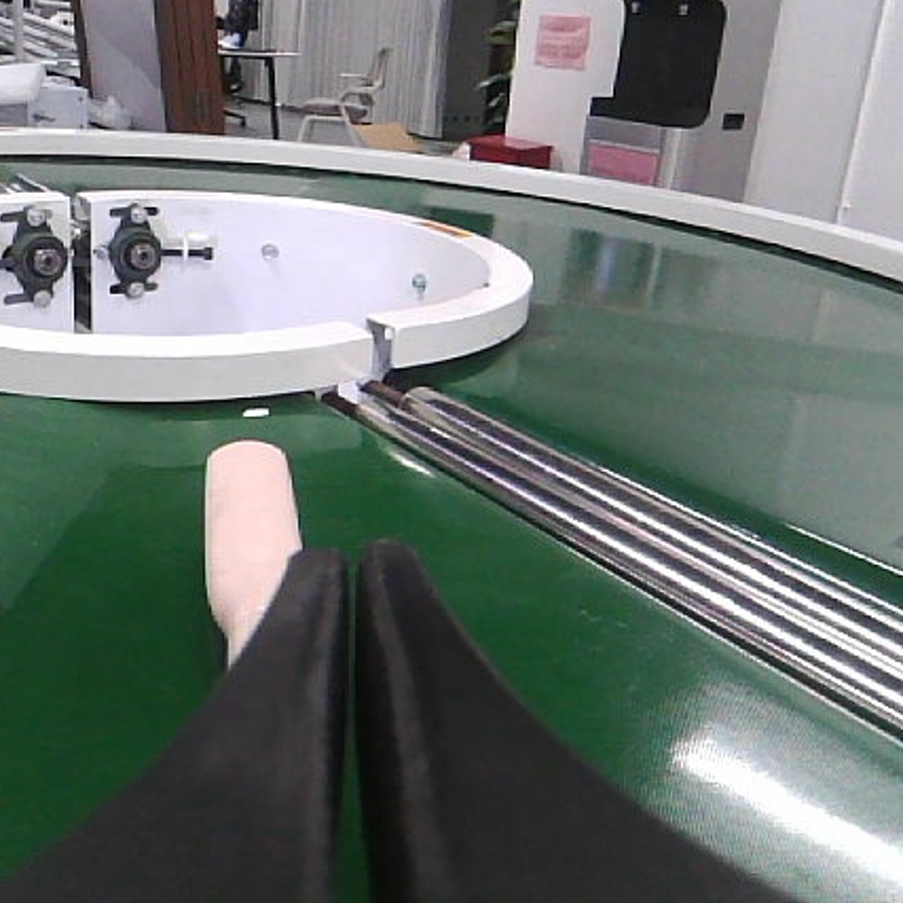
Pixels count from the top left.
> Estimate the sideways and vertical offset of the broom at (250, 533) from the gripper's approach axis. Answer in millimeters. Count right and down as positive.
(-35, 140)
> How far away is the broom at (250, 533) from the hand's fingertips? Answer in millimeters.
294
